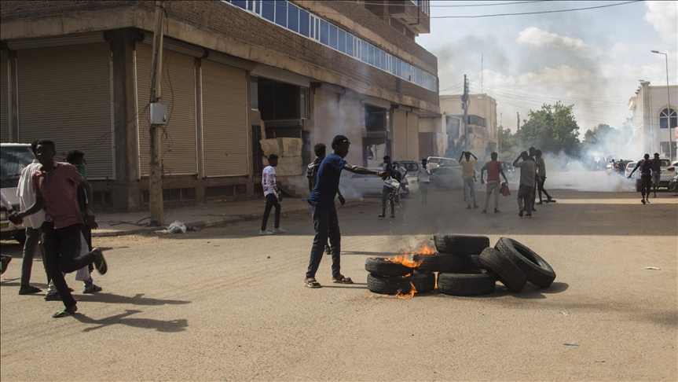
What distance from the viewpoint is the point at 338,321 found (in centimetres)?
541

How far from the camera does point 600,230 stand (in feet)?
39.9

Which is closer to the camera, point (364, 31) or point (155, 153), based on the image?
point (155, 153)

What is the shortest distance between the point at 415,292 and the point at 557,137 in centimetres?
2849

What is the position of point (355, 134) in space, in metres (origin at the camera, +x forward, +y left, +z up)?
(33.97, -1.00, 3.42)

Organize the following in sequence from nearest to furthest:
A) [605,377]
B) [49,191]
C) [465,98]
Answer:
1. [605,377]
2. [49,191]
3. [465,98]

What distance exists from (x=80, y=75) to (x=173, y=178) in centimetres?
424

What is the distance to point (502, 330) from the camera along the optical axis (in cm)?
509

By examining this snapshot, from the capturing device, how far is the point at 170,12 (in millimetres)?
18203

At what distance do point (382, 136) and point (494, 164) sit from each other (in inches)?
851

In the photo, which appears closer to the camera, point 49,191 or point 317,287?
point 49,191

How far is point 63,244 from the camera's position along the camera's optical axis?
18.2ft

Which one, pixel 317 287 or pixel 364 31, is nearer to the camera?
pixel 317 287

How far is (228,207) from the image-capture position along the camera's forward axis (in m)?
19.5

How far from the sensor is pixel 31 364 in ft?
13.9

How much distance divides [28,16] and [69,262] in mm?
15180

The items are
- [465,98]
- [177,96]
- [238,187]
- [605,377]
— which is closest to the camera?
[605,377]

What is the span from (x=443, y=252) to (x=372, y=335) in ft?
7.36

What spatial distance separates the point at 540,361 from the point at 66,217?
4.54m

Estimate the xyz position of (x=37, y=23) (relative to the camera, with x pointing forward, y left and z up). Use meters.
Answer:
(16.81, 9.08, 5.05)

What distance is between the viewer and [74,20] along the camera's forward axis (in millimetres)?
16469

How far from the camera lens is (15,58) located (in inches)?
706

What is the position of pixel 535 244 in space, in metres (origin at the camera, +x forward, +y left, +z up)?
(10.19, -3.58, -0.98)
